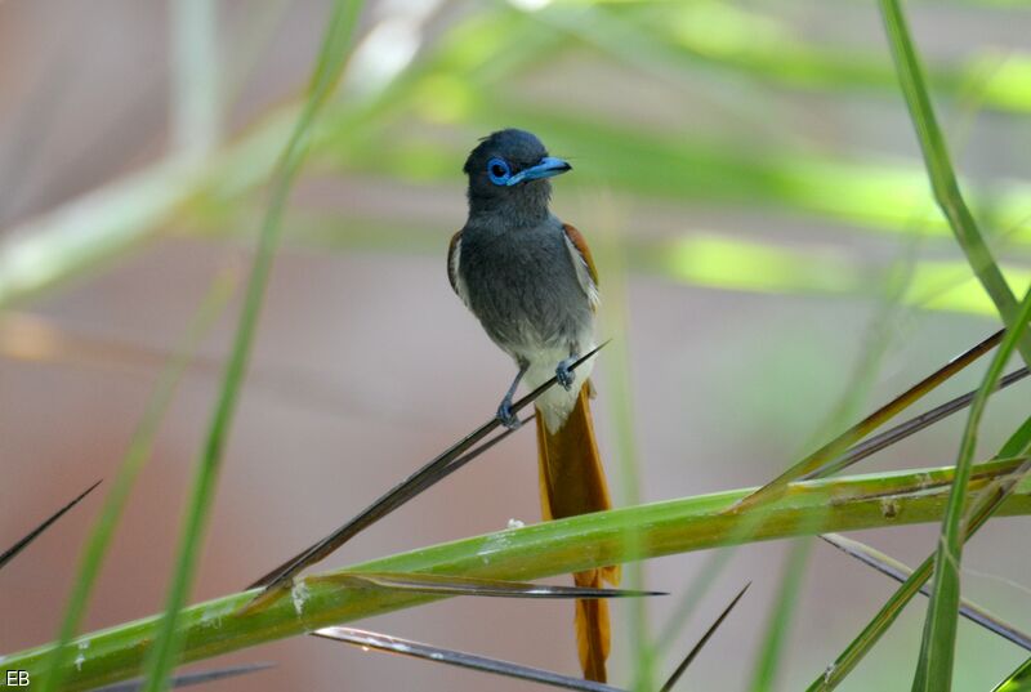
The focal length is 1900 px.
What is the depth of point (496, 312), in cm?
58.3
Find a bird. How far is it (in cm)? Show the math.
Pixel: (540, 333)
Opposite edges: (498, 132), (606, 677)
Size in the image = √((606 - 498)² + (677 - 132)²) = 556 px
Real size ≈ 17.0 cm
Distance = focal length · real size / size in the image = 1900 · 17.0 / 556 = 58.1 cm
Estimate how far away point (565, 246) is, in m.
0.60
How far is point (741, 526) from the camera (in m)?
0.33
